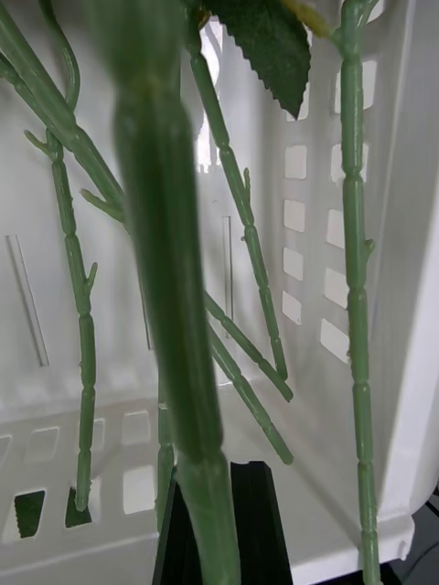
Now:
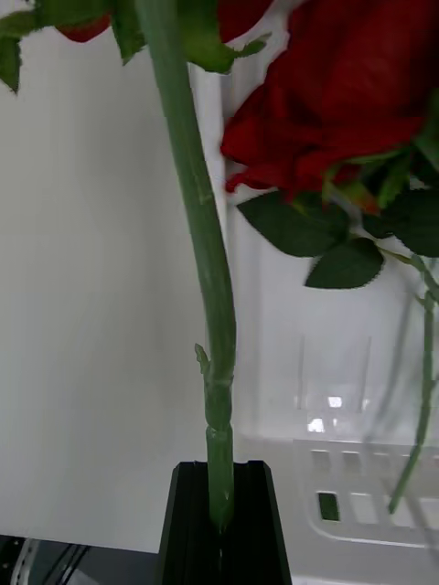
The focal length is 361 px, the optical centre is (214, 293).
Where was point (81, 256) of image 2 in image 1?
out of view
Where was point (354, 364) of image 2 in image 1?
[3, 288]
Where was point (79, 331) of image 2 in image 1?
out of view
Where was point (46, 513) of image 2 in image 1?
out of view
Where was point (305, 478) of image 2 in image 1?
out of view
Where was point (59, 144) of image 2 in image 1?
out of view
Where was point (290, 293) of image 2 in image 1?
out of view
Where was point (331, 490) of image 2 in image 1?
out of view
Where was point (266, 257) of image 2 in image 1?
out of view
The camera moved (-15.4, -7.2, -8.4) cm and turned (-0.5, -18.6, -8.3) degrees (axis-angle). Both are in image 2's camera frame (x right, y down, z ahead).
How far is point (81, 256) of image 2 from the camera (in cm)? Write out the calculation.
Match in image 1: out of view, so can't triangulate
Depth ≈ 29.1 cm
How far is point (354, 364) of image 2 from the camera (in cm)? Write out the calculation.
Match in image 1: (3, 288)
Lens distortion: small
Without the rotation = (3, 288) rotated by (0.5, 18.6, 8.3) degrees = (141, 267)
Shift in x = 141 − 354 = -213 px
Pixels from centre = 141 − 214 = -73 px
Depth = (focal length × move right − pixels from centre × move ahead) ÷ shift = (361 × (-15.4) − (-73) × (-8.4)) ÷ (-213) = (-5559.4 − 613.2) ÷ (-213) = -6172.6 ÷ (-213) = 29.0 cm
